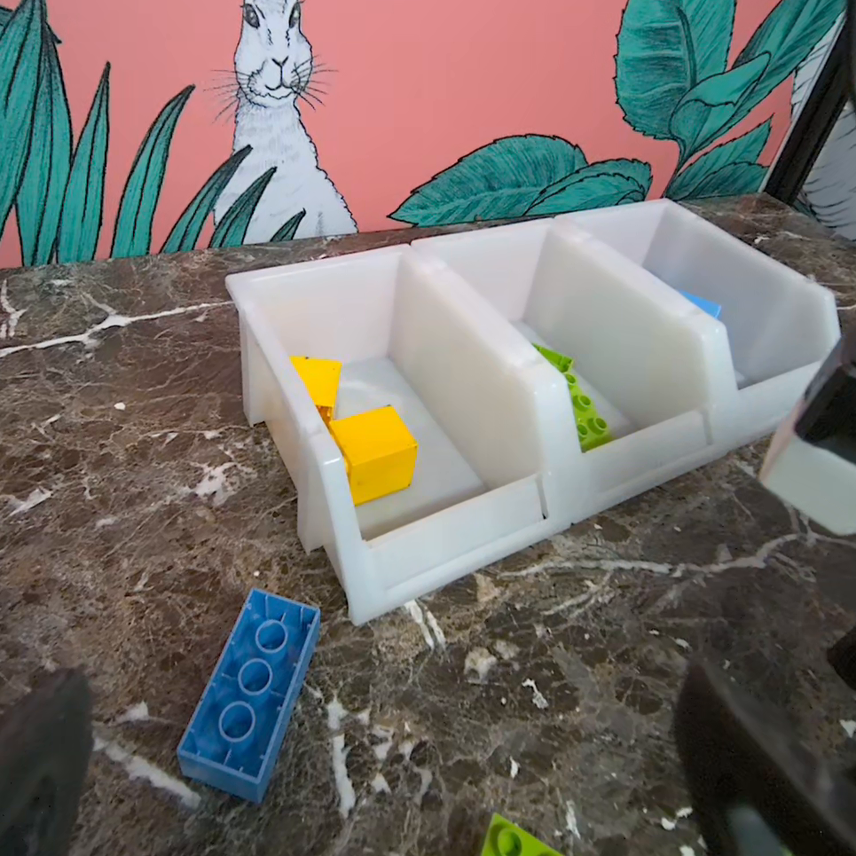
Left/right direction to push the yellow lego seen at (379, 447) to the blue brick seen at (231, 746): left.
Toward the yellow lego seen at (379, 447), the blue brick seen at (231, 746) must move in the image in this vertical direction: up.
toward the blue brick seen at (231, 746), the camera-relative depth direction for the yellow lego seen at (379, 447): closer
